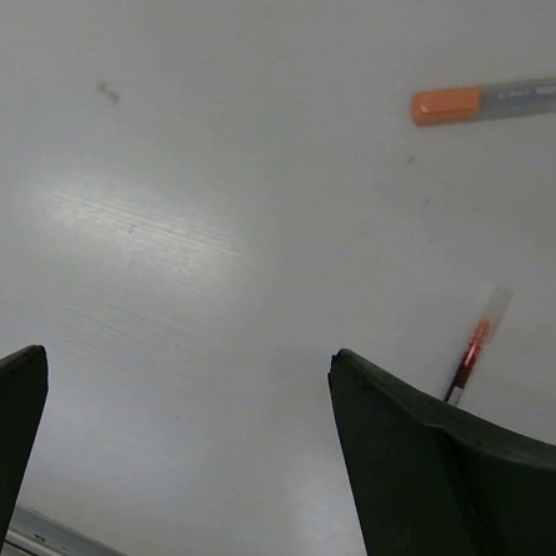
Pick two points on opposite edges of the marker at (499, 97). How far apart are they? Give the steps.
Physical span: about 2.6 cm
Opposite edges: (498, 83), (501, 117)
Apparent span = sqrt((501 - 498)^2 + (117 - 83)^2) = 34 px
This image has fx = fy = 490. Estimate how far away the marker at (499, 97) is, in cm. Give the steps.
Distance from the camera = focal length * physical span / apparent span = 490 * 2.6 / 34 = 37.5 cm
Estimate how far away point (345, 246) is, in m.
0.393
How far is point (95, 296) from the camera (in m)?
0.436
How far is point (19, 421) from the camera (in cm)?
12.8
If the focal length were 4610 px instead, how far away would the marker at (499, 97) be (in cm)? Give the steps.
Distance from the camera = focal length * physical span / apparent span = 4610 * 2.6 / 34 = 352.5 cm
